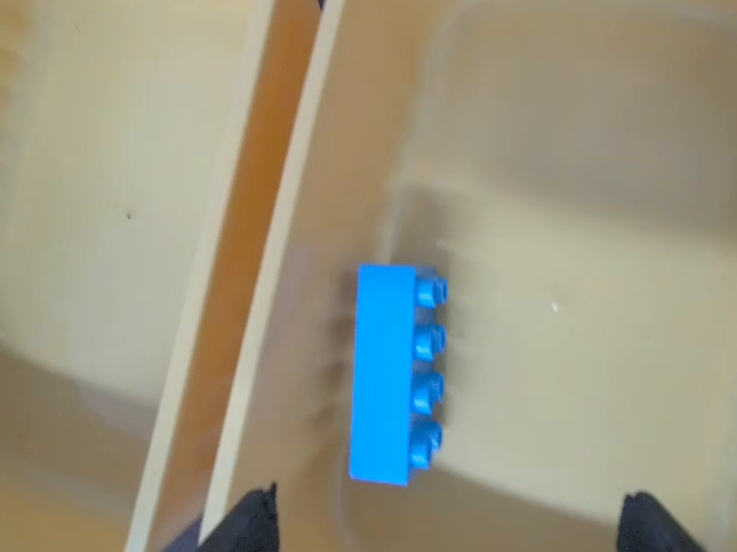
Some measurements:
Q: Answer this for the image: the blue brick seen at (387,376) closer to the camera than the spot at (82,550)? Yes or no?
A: Yes.
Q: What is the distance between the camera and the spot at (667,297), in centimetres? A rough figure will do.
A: 16 cm.
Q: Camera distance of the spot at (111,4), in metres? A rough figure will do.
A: 0.23 m.
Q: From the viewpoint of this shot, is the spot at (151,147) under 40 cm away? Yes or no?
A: Yes.
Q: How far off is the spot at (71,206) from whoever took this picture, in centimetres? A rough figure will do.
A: 24 cm.
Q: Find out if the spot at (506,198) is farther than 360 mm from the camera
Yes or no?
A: No.
